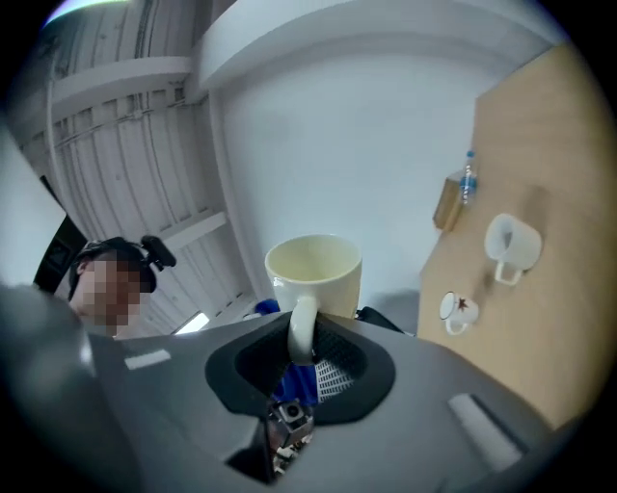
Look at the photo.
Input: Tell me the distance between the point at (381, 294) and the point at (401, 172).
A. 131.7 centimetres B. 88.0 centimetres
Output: B. 88.0 centimetres
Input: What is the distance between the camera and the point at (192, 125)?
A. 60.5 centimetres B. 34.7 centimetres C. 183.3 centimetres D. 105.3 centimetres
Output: D. 105.3 centimetres
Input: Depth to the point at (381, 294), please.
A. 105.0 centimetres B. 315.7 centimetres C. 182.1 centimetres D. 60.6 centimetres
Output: A. 105.0 centimetres
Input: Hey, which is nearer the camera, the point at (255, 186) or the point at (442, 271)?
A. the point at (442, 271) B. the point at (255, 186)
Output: A. the point at (442, 271)
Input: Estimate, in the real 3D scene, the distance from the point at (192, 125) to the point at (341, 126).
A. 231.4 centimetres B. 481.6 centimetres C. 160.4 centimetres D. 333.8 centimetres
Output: C. 160.4 centimetres
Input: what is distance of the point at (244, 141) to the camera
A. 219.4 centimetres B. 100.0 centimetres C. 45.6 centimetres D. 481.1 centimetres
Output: B. 100.0 centimetres
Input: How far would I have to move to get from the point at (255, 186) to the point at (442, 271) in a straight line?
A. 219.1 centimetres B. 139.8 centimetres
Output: B. 139.8 centimetres
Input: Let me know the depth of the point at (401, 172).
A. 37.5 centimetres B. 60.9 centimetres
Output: B. 60.9 centimetres
